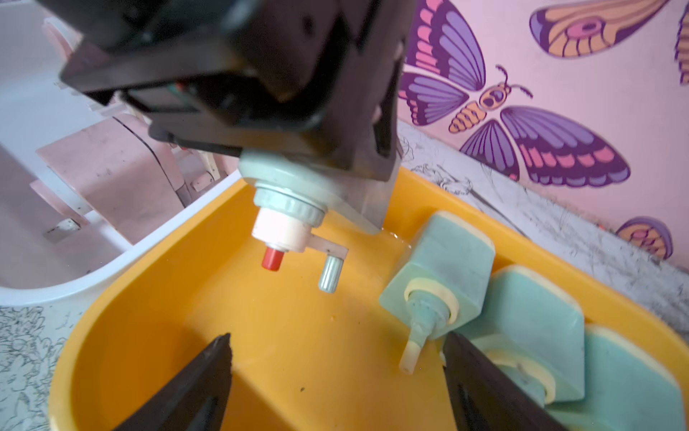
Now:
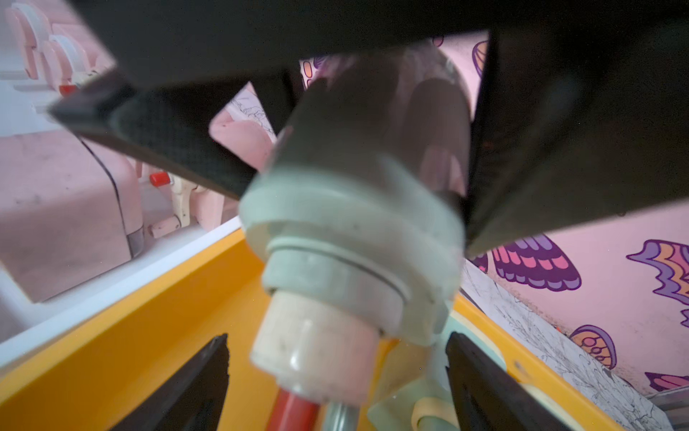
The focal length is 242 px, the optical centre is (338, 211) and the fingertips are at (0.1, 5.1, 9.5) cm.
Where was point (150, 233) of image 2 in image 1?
[193, 188]
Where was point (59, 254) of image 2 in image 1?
[135, 209]
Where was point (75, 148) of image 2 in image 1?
[120, 130]
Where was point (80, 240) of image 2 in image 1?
[144, 197]
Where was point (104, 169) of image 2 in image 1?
[143, 142]
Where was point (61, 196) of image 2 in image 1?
[122, 167]
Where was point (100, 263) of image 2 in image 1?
[164, 213]
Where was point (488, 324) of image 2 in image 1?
[487, 221]
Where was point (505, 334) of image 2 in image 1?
[506, 228]
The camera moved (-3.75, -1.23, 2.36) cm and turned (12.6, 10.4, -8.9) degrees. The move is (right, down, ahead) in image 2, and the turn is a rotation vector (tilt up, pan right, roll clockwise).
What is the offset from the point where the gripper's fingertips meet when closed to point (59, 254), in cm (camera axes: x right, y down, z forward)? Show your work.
In image 1: (135, 209)
Lens distortion: small, but non-square pixels can throw off triangulation
Depth ≈ 13.2 cm
Right of the camera = (x - centre x) * depth / focal length = (59 - 338) * 13.2 / 242 = -15.2 cm
Down from the camera = (y - centre y) * depth / focal length = (254 - 211) * 13.2 / 242 = 2.3 cm
Offset = (right, down, depth) - fingertips = (-15.2, 2.3, 13.2) - (0.1, 5.1, 9.5) = (-15.3, -2.8, 3.7) cm
Between the fingers? no
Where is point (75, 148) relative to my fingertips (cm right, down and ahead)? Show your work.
In image 1: (120, 130)
Lens distortion: small, but non-square pixels can throw off triangulation
Depth ≈ 14.2 cm
Right of the camera ≈ -15.5 cm
Down from the camera ≈ -3.4 cm
Offset = (right, down, depth) - fingertips = (-15.5, -3.4, 14.2) - (0.1, 5.1, 9.5) = (-15.6, -8.5, 4.7) cm
Between the fingers? no
